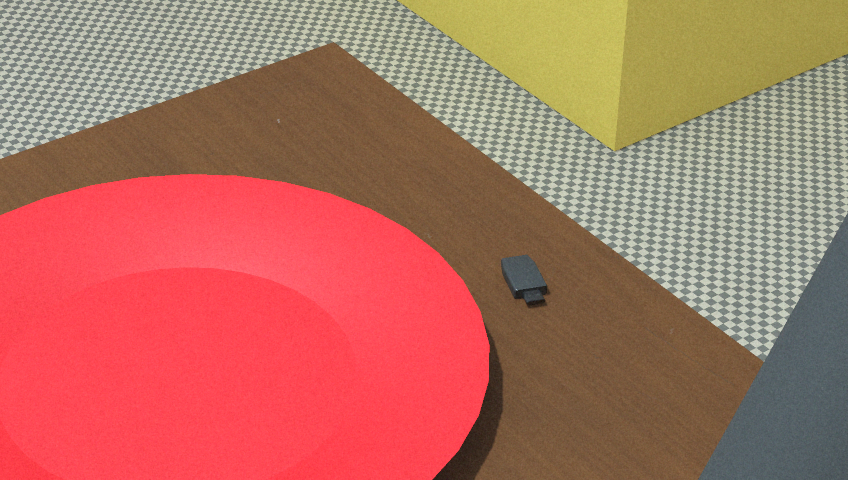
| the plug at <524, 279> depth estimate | 829 millimeters |
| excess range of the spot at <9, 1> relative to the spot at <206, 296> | 2038 millimeters |
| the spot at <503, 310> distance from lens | 821 millimeters |
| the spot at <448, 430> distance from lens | 737 millimeters |
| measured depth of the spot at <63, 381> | 773 millimeters |
